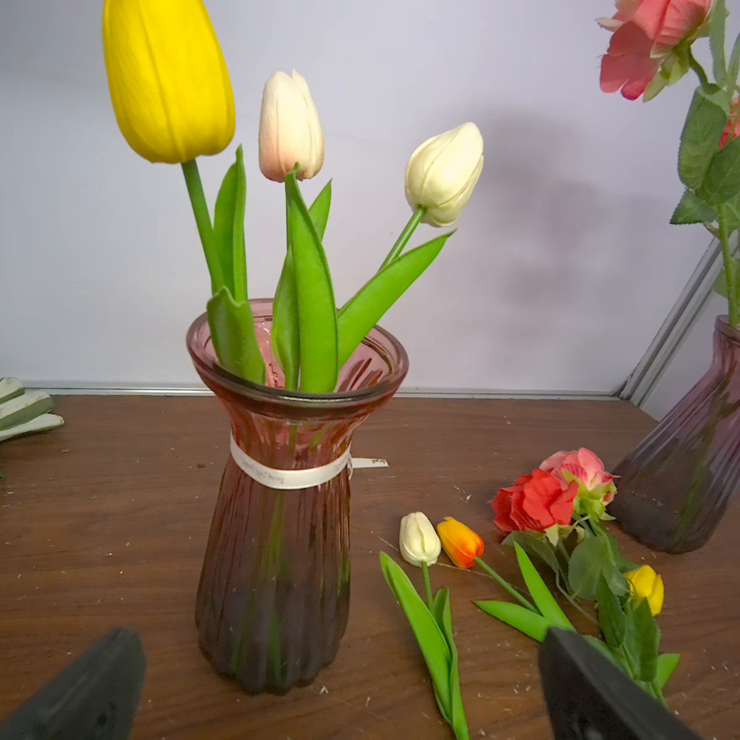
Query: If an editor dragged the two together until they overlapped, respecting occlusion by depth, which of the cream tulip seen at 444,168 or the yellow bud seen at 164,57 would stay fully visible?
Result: The yellow bud.
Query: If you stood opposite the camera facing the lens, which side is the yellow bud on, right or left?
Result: Right.
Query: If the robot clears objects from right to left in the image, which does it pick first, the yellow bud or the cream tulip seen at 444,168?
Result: The cream tulip.
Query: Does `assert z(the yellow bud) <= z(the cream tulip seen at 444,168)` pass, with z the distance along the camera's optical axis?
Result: Yes.
